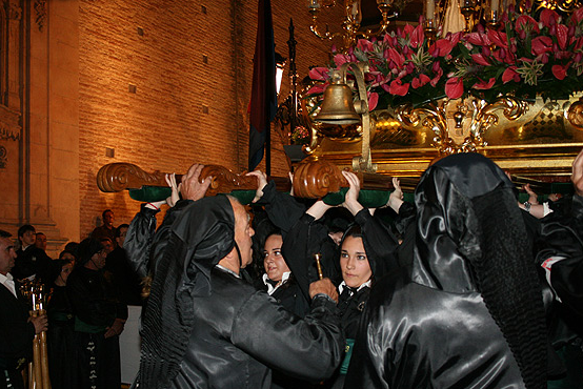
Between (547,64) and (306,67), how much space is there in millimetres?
16111

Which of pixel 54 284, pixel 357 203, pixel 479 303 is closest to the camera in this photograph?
pixel 479 303

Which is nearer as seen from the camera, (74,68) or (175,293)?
(175,293)

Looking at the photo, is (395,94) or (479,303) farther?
(395,94)

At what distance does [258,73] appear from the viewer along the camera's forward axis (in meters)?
7.19

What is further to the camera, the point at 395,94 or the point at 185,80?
the point at 185,80

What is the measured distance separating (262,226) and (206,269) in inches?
79.3

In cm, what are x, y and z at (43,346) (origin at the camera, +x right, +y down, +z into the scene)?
(-208, 127, 566)

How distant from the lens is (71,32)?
1117cm

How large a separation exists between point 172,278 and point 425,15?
296cm

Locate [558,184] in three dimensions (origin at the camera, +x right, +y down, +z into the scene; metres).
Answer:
(1.42, -0.05, 3.68)

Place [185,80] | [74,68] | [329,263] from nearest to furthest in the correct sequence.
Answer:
[329,263], [74,68], [185,80]

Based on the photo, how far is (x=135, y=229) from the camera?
3881mm

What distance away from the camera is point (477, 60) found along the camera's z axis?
4.00 meters

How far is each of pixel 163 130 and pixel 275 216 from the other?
10.4 m

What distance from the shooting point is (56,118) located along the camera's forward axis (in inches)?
423

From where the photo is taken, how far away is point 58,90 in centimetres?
1082

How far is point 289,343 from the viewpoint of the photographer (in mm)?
2463

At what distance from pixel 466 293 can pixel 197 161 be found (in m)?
12.2

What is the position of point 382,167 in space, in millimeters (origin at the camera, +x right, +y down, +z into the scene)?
(626, -185, 4709)

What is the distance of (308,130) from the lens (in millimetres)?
5104

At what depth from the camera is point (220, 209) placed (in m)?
2.62

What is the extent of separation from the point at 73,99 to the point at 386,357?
9869 millimetres
